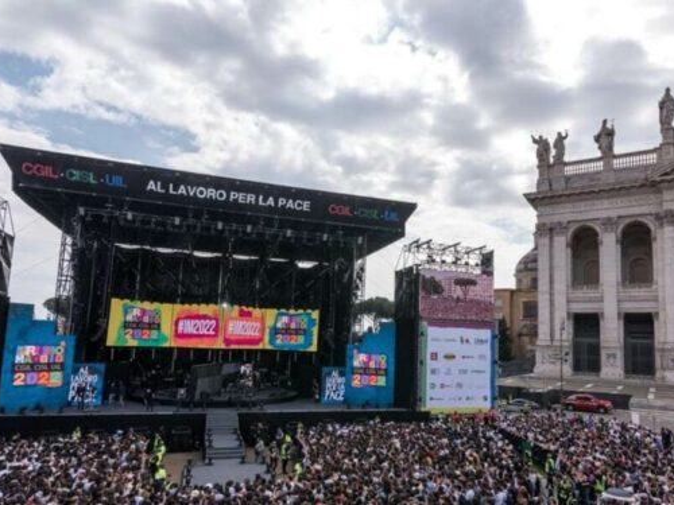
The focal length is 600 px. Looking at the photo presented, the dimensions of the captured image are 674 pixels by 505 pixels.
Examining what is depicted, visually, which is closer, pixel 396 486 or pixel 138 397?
pixel 396 486

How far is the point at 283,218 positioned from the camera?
104 feet

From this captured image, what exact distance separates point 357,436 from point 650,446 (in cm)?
1033

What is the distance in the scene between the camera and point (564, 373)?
155ft

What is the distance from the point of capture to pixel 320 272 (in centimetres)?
3755

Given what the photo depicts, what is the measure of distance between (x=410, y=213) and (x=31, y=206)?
19483 millimetres

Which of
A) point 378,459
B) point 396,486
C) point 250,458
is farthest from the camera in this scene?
point 250,458

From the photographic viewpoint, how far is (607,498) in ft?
45.6

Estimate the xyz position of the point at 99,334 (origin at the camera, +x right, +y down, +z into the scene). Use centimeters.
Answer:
(-1152, 400, 3012)

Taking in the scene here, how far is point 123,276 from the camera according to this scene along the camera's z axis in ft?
122

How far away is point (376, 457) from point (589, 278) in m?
38.2

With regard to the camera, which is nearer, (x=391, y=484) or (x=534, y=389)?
(x=391, y=484)

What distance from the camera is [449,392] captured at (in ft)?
104

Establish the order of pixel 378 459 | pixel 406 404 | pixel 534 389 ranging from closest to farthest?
pixel 378 459
pixel 406 404
pixel 534 389

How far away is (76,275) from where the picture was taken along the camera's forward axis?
29.6m

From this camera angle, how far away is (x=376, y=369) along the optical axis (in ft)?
103

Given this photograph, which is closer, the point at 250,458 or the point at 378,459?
the point at 378,459

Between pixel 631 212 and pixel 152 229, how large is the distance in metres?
35.5

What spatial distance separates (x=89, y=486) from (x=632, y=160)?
45.4 m

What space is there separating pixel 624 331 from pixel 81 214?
3979 cm

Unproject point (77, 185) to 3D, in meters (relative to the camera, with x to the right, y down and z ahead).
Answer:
(-11.67, -3.04, 28.01)

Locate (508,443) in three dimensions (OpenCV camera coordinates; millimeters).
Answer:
(6523, 7260, 22447)

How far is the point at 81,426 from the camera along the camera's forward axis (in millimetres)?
25861
